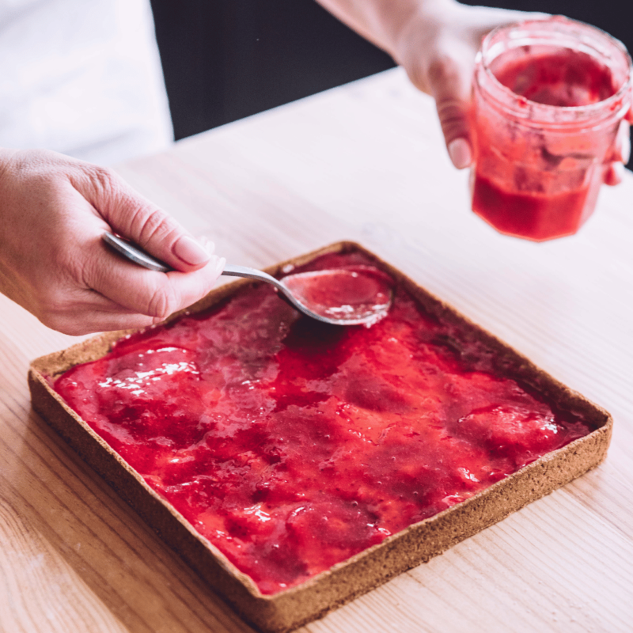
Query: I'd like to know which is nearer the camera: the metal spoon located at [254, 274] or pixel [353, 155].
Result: metal spoon located at [254, 274]
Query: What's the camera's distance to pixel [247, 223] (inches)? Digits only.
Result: 23.5
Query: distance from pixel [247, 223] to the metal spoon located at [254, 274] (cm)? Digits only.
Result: 11.9
